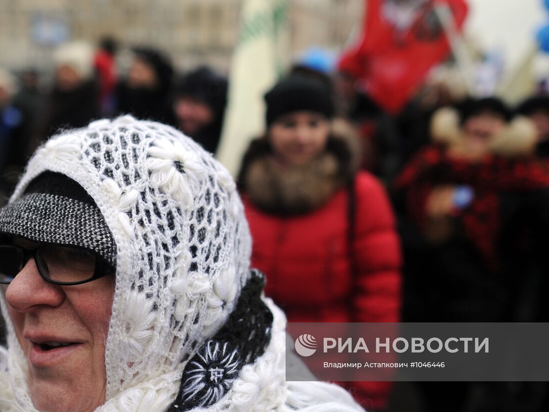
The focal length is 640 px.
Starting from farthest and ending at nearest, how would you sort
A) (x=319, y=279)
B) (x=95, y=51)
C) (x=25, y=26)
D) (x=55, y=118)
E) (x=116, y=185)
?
(x=25, y=26) > (x=95, y=51) > (x=55, y=118) > (x=319, y=279) > (x=116, y=185)

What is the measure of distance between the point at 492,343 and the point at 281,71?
10.5 feet

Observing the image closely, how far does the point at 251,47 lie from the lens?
4495 millimetres

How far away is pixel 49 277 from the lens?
1312 mm

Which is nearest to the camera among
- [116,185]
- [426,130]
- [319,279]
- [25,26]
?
[116,185]

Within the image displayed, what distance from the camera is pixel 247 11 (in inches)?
184

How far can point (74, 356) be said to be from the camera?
1.33m

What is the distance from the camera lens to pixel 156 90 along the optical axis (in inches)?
192

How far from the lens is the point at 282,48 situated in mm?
4643

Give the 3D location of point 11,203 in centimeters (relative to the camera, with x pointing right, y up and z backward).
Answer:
(-57, 0, -141)

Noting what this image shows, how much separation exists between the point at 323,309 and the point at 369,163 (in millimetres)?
2813

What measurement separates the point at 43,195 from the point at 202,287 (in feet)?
1.25

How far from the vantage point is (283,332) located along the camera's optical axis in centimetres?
149

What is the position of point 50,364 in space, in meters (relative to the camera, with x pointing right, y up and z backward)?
(-0.46, -0.32, -1.33)

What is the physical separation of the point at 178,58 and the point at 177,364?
23405 millimetres

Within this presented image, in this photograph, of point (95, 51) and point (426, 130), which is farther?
point (95, 51)

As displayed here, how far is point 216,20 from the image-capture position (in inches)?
989

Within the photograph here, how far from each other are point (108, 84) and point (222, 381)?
251 inches

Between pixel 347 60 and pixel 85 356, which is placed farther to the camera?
pixel 347 60

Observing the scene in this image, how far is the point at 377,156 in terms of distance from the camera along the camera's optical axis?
561 cm

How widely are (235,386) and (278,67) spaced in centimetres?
352

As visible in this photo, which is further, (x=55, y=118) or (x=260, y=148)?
(x=55, y=118)

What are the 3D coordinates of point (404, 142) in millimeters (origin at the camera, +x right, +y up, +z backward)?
(1249, 609, -6172)
